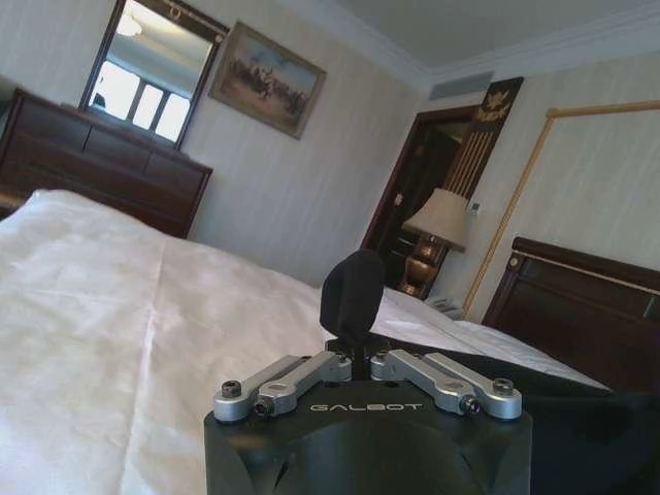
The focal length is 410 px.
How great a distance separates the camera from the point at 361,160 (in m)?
3.740

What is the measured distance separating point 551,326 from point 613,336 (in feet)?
0.928

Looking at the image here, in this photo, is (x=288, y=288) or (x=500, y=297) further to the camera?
(x=500, y=297)

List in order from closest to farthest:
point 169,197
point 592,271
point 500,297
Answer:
point 592,271 < point 500,297 < point 169,197

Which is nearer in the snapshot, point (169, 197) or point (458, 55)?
point (169, 197)

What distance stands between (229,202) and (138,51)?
1250mm

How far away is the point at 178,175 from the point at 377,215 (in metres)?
1.821

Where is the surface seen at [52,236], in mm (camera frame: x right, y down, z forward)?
(-582, -35, 835)

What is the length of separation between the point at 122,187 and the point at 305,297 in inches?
75.58

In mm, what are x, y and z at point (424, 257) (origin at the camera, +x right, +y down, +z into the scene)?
(596, 26, 2645)

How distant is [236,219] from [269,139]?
0.718 m

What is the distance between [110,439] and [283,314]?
0.629 metres

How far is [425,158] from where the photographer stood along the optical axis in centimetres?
375.9

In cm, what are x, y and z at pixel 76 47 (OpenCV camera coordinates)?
(-173.0, -138.9, 271.9)

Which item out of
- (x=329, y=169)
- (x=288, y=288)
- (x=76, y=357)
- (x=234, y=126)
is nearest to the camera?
(x=76, y=357)

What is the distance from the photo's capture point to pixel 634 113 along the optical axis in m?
2.009

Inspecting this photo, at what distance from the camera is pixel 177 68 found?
2971mm

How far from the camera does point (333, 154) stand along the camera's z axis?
11.878 feet

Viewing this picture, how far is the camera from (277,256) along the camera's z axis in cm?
363.4

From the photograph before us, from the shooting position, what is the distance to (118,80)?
284.5 cm

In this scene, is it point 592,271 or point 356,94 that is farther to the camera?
point 356,94

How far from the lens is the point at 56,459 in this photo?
1.005 feet

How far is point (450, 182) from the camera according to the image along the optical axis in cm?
304.1
